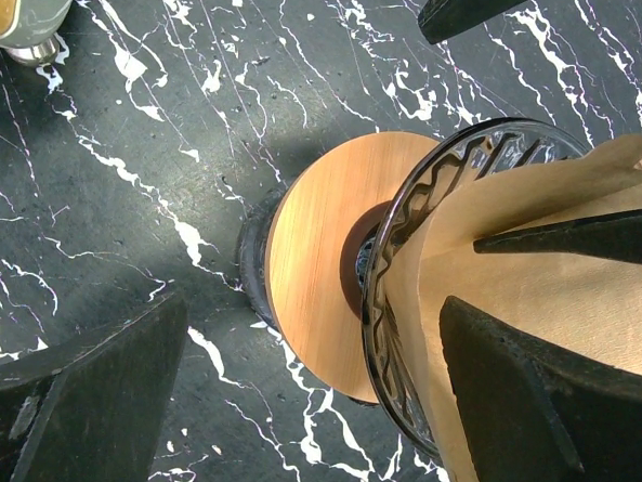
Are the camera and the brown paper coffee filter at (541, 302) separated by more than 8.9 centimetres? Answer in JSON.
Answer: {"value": true}
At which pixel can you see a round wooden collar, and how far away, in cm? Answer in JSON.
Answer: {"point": [315, 260], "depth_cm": 17.5}
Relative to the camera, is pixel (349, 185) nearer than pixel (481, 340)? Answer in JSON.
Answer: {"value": false}
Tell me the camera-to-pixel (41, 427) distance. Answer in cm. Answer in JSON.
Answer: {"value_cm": 7.1}
